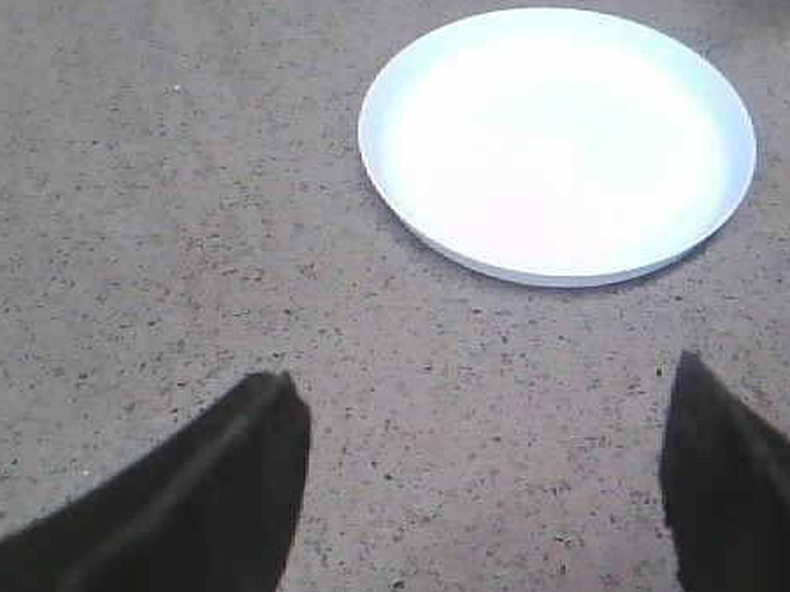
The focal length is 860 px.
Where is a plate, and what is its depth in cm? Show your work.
Pixel: (553, 146)
Edge pixels: (360, 147), (755, 147)
Span in pixels = 755 - 360 = 395 px
Real span ~ 17.9 cm
Distance from the camera = focal length * real span / span in pixels = 860 * 17.9 / 395 = 39.0 cm
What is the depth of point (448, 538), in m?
0.289
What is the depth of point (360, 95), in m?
0.439
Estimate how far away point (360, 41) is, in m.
0.469
